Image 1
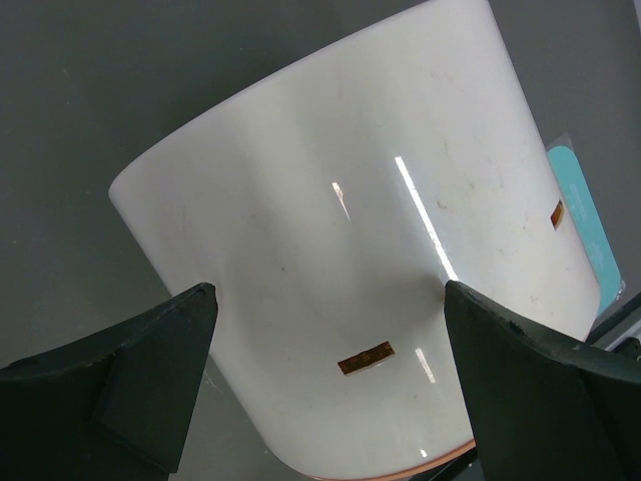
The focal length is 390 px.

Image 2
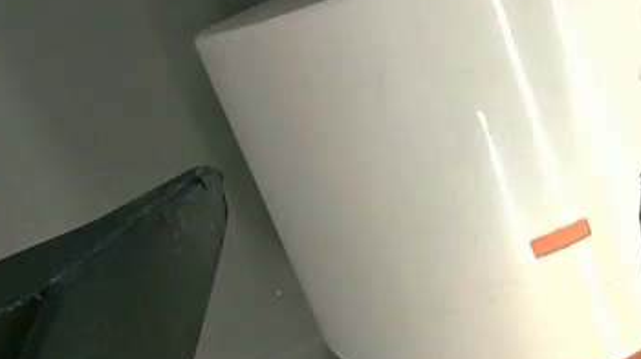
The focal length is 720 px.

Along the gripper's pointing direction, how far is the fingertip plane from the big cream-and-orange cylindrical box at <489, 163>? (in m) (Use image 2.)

Something like 0.060 m.

